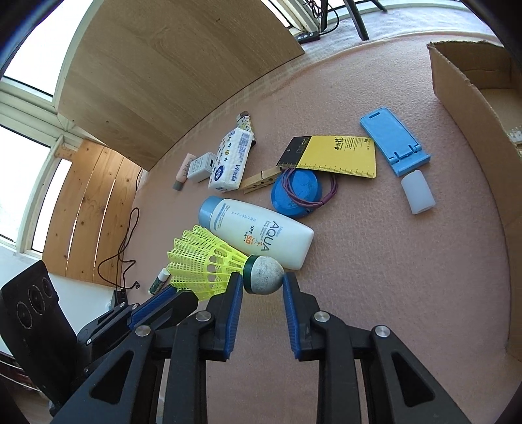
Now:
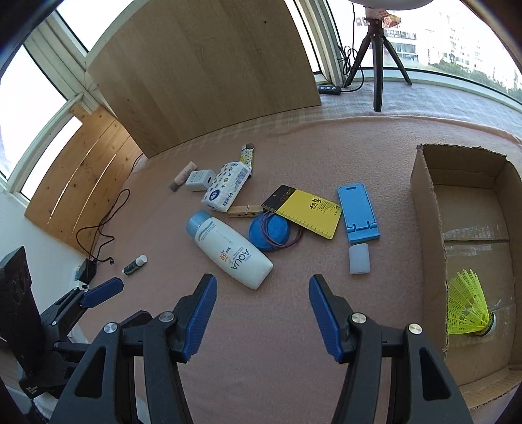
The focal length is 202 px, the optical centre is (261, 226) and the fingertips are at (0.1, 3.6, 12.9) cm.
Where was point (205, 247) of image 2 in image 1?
[225, 235]
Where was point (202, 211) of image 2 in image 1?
[211, 197]
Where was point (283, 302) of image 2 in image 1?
[339, 276]
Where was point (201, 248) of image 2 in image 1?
[221, 238]
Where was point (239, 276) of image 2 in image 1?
[275, 258]
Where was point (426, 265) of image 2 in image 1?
[492, 180]
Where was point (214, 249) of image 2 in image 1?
[236, 234]
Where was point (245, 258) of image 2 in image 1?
[275, 233]
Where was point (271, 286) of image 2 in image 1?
[318, 259]
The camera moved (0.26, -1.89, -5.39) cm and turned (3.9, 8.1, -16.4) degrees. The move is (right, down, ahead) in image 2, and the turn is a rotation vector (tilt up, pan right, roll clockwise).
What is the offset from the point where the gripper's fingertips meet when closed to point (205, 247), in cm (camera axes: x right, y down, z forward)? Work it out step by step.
Same point in image 1: (225, 235)
Lens distortion: small
With the camera's turn undone = (225, 235) rotated by (-3.9, -8.1, 16.4) degrees = (192, 234)
Parallax in x = 192 - 205 = -13 px
Pixels from centre = 192 - 261 = -69 px
Depth = (focal length * move right - pixels from centre * move ahead) / parallax = (202 * 0.26 - (-69) * (-5.39)) / (-13) = (52.52 - 371.91) / (-13) = -319.39 / (-13) = 24.6 cm
Right of the camera: about -7.0 cm
Down from the camera: about 2.6 cm
Offset = (right, down, depth) - fingertips = (-7.0, 2.6, 24.6) - (0.1, 3.6, 12.9) = (-7.1, -1.0, 11.7) cm
Between the fingers? no
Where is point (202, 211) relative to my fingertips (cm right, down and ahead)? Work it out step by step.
Same point in image 1: (211, 197)
Lens distortion: small
With the camera's turn undone = (211, 197) rotated by (-3.9, -8.1, 16.4) degrees = (189, 192)
Parallax in y = 192 - 211 = -19 px
Pixels from centre = 192 - 226 = -34 px
Depth = (focal length * move down - pixels from centre * move ahead) / parallax = (202 * (-1.89) - (-34) * (-5.39)) / (-19) = (-381.78 - 183.26) / (-19) = -565.04 / (-19) = 29.7 cm
Right of the camera: about -9.0 cm
Down from the camera: about -2.3 cm
Offset = (right, down, depth) - fingertips = (-9.0, -2.3, 29.7) - (0.1, 3.6, 12.9) = (-9.1, -5.9, 16.8) cm
Between the fingers? no
